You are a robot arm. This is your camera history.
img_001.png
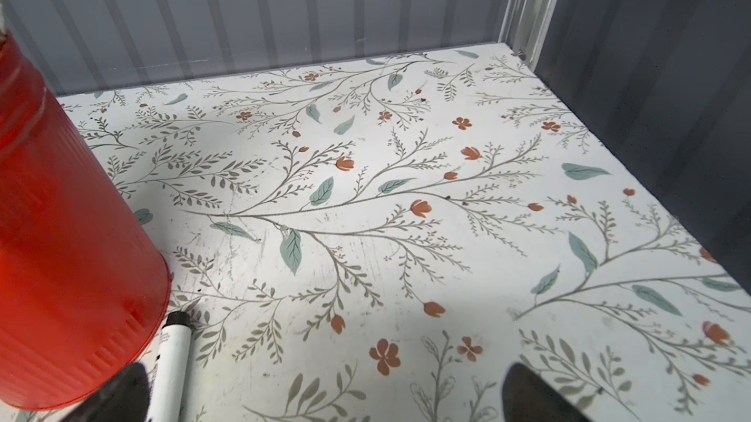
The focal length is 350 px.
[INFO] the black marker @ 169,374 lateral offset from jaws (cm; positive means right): -7.9
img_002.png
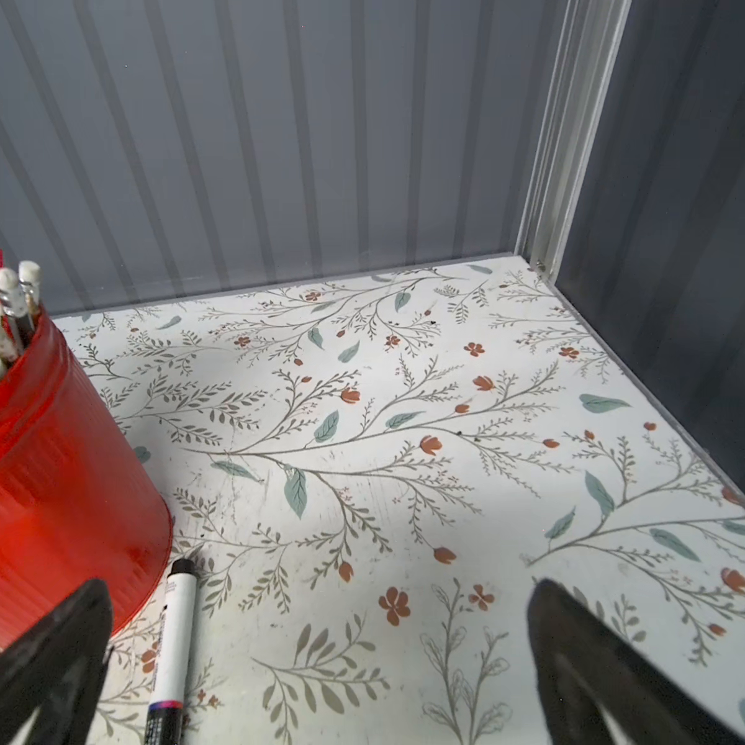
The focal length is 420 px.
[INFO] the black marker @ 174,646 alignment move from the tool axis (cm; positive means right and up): [-7.1, -12.4]
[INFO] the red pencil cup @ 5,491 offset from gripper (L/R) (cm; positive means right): -11.6
